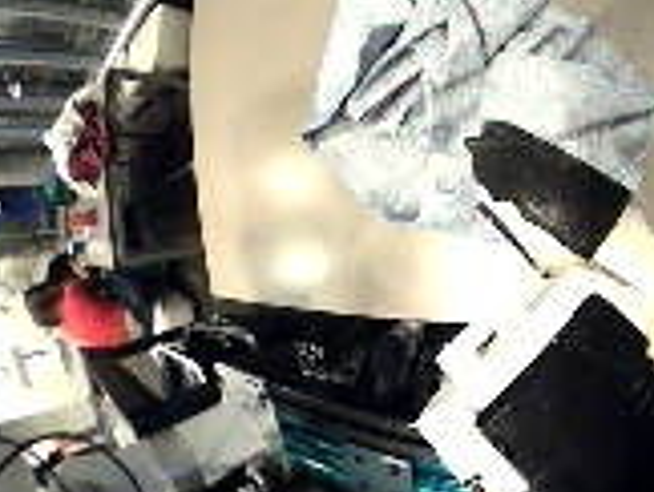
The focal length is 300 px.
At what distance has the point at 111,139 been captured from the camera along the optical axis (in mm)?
1149

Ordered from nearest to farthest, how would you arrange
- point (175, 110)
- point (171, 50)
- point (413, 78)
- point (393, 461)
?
point (413, 78) → point (393, 461) → point (171, 50) → point (175, 110)

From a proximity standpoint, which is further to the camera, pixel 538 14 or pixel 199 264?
pixel 199 264

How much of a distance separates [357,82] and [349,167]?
0.324ft

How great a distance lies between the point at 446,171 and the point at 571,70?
0.139m

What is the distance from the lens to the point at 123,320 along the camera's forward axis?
164.4 cm

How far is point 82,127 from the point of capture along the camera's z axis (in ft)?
3.768

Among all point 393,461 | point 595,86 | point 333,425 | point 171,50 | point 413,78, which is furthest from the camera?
point 171,50

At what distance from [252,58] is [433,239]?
15.49 inches

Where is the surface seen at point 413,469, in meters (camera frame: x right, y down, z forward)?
(0.090, 0.251, 0.289)

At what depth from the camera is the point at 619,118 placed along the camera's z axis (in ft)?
0.490

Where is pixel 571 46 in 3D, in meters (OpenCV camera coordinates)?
(0.180, -0.145, 0.153)

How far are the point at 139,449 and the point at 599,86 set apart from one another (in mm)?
577

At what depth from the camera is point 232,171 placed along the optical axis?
48.8cm

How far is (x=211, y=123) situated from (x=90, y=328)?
1.670m

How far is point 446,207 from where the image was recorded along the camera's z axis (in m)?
0.257

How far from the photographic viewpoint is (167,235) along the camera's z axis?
216.5 centimetres

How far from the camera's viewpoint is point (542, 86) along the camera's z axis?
177mm

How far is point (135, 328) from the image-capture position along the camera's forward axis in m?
1.716

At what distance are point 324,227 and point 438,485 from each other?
0.326 meters

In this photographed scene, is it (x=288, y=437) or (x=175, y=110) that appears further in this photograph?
(x=175, y=110)

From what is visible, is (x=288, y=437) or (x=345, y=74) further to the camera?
(x=288, y=437)

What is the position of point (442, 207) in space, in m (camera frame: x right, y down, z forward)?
(0.103, -0.033, 0.260)
